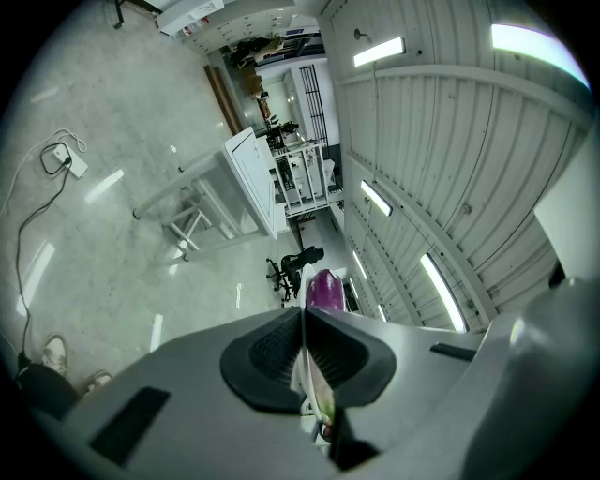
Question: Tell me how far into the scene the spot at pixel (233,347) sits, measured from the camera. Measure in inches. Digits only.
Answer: 0.6

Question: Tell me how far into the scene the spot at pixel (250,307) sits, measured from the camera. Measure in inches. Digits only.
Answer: 12.1

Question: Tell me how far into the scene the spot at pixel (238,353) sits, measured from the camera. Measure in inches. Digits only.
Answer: 0.6

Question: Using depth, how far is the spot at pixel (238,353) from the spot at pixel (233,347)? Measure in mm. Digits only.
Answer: 1

